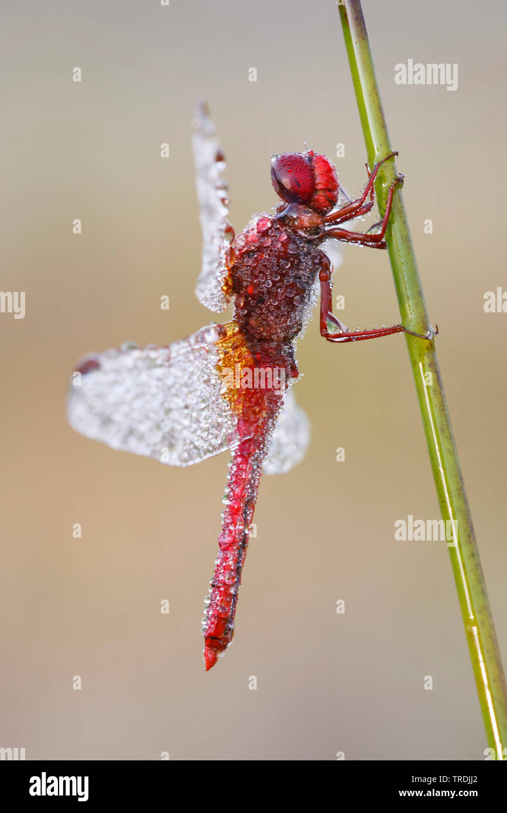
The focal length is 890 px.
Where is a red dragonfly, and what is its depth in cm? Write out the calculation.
Pixel: (235, 354)
Endpoints: (206, 667), (296, 154)
Apparent span = √((296 - 206)² + (667 - 154)²) = 521 px
True span ≈ 3.8 cm
Distance from the camera = focal length × true span / apparent span = 890 × 3.8 / 521 = 6.5 cm
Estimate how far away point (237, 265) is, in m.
0.065
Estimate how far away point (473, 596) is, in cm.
4.8
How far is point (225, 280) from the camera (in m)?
0.065
